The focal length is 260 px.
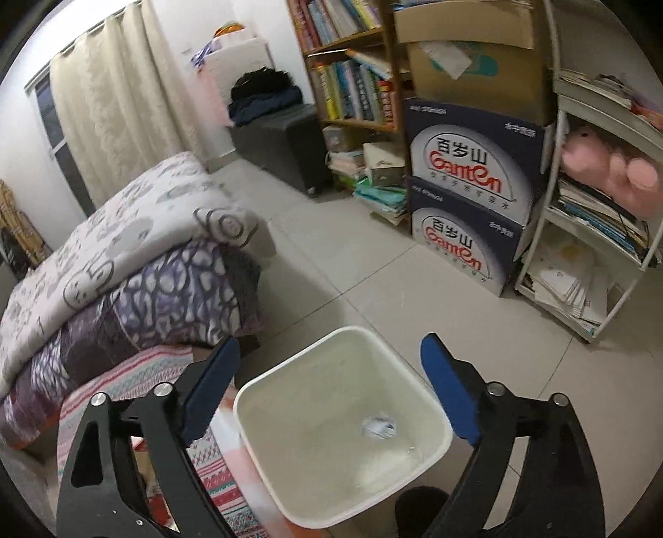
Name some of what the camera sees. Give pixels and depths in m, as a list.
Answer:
- crumpled grey paper ball (378, 427): 0.421 m

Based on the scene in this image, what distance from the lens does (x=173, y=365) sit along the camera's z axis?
37.3 cm

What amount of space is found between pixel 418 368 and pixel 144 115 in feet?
8.484

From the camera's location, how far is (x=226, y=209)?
1.670 ft

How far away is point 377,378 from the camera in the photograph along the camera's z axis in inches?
15.67

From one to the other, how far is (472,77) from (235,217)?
0.589 metres

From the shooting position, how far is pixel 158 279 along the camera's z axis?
16.62 inches

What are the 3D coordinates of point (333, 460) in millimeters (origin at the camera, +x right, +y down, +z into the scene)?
(3, 363, 387)

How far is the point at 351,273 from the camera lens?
0.797 meters

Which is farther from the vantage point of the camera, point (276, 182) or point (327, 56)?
point (276, 182)

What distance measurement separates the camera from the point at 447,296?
2.151 ft

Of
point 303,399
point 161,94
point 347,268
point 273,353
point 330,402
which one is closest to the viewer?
point 303,399

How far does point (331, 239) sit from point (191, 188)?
525mm

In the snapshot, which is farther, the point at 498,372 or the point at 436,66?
the point at 498,372

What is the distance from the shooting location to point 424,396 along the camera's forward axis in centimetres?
26.1

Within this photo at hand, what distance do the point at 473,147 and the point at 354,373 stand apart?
20.52 inches

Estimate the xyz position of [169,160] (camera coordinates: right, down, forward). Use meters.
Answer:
(-0.988, -0.669, 1.220)

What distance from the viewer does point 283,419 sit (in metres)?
0.385
